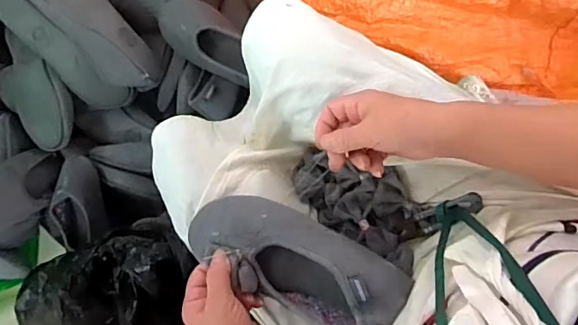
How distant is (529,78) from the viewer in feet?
2.68

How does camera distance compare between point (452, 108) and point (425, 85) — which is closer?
point (452, 108)

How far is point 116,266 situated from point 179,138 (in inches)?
11.03

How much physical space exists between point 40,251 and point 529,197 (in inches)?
39.98

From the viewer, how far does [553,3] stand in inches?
30.08

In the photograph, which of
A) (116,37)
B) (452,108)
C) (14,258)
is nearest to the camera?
(452,108)

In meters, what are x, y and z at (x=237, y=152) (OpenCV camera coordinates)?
(-0.060, -0.013, 0.572)

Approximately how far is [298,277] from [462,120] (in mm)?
231

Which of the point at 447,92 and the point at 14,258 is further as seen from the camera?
the point at 14,258

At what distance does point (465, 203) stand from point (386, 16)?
14.97 inches

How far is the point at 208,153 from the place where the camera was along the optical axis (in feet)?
1.85

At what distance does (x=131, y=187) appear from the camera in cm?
83.8

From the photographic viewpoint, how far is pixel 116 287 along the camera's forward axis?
2.483ft

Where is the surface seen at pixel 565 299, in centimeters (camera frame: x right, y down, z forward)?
(14.9, 7.3, 26.8)

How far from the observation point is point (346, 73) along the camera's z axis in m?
0.52

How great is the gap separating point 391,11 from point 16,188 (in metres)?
0.68

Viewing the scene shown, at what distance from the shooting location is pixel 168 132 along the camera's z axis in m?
0.57

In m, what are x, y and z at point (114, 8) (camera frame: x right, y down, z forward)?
(-0.289, -0.256, 0.789)

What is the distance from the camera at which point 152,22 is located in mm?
807

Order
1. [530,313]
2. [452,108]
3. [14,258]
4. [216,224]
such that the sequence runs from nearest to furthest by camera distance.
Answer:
[530,313] < [452,108] < [216,224] < [14,258]

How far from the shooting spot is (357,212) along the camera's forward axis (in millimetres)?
538

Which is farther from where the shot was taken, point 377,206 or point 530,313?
point 377,206

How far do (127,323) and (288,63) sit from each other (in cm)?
51.2
